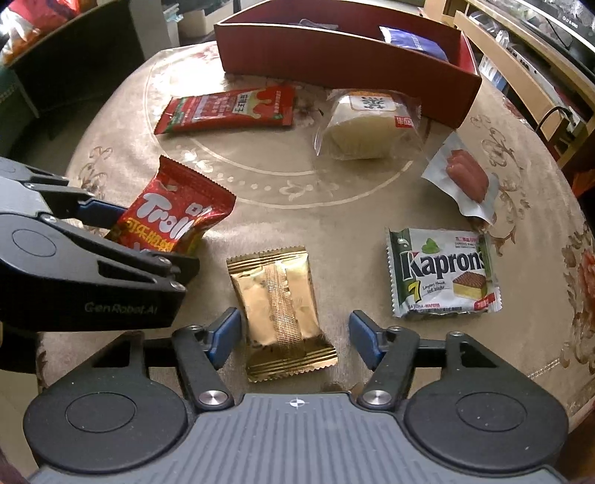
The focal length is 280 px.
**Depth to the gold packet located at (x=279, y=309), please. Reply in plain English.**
It's roughly 5.3 inches from the lens.

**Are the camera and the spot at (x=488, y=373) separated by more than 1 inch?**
yep

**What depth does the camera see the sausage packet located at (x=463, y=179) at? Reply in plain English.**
6.8 inches or so.

